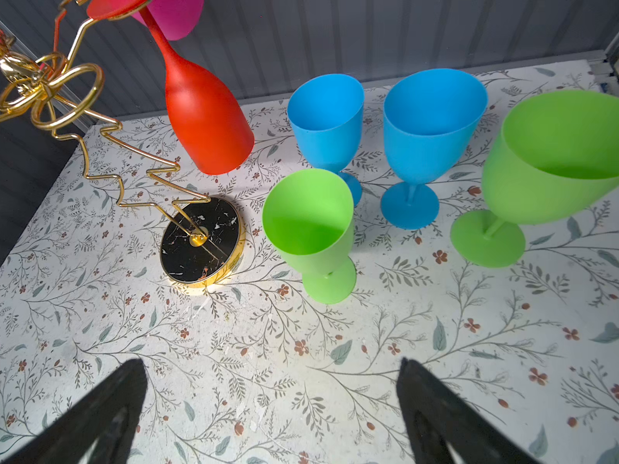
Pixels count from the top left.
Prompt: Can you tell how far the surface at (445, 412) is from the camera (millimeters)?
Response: 76 millimeters

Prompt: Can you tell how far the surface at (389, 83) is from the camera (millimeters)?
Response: 523 millimeters

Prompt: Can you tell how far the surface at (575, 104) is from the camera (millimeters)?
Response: 238 millimeters

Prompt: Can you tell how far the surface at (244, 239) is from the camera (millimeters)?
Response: 421 millimeters

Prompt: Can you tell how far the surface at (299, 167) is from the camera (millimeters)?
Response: 470 millimeters

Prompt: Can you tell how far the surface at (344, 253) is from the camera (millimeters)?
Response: 241 millimeters

